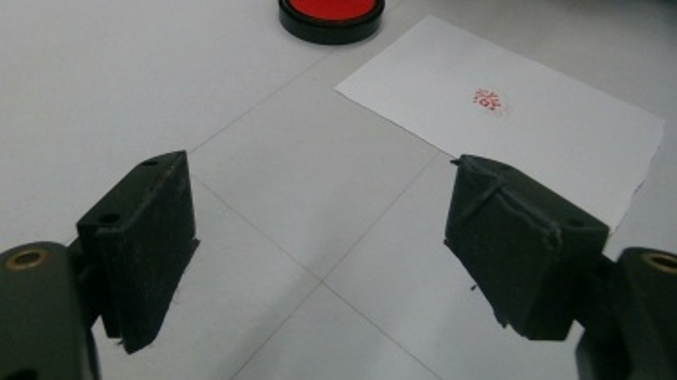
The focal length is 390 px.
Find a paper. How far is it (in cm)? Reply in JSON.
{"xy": [508, 116], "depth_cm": 21.3}
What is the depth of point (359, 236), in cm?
17.0
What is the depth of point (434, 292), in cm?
15.7
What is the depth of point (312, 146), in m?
0.20
